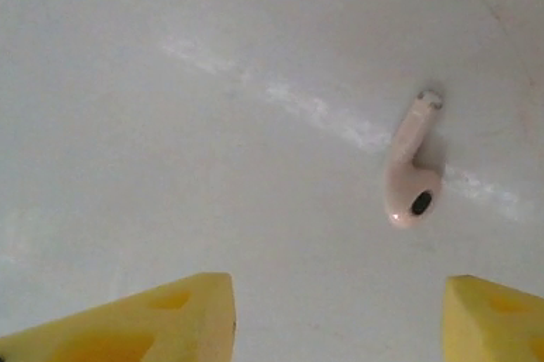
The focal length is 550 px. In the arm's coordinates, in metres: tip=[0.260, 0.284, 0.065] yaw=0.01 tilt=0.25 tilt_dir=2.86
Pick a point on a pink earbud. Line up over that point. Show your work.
Pink earbud: pixel (412, 187)
Spot straight below the gripper: (386, 162)
Offset right in the image ~ 0.007 m
Offset up in the image ~ -0.006 m
Image right, in the arm's axes = (cos(yaw), sin(yaw)) = (cos(0.01), sin(0.01)) = (1.000, 0.010)
Image up, in the arm's axes = (-sin(yaw), cos(yaw)) = (-0.010, 1.000)
Move = offset right * image right + offset up * image up = 0.007 * (1.000, 0.010) + (-0.006) * (-0.010, 1.000) = (0.007, -0.006) m
Goal = tip + move = (0.260, 0.284) + (0.007, -0.006) = (0.267, 0.278) m
Distance to move = sqrt(0.007**2 + (-0.006)**2) = 0.009 m
Lined up to begin with (within 0.02 m)? 0.009 < 0.02, so yes
